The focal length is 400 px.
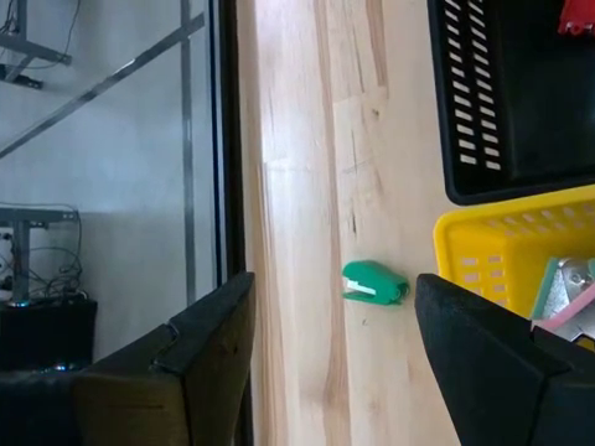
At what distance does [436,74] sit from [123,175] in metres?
2.250

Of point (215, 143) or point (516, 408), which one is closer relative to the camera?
point (516, 408)

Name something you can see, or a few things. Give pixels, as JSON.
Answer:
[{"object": "red stapler", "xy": [585, 15]}]

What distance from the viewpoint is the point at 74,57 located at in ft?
8.679

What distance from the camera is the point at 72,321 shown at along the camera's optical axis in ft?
7.340

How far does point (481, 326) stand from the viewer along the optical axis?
72 mm

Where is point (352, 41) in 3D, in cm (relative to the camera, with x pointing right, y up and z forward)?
(3.7, 12.3, 27.0)

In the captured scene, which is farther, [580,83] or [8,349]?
[8,349]

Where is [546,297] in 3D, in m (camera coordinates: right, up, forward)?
(0.114, -0.034, 0.179)

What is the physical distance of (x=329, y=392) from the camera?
0.270 meters

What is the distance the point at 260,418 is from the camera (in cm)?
31.0

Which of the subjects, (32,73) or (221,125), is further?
(32,73)

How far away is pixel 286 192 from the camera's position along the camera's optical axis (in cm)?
30.4

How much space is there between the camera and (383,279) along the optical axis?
0.235 meters

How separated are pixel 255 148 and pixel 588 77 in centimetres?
22.4

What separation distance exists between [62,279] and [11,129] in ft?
5.728

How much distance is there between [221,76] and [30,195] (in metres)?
3.360

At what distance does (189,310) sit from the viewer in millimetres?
80
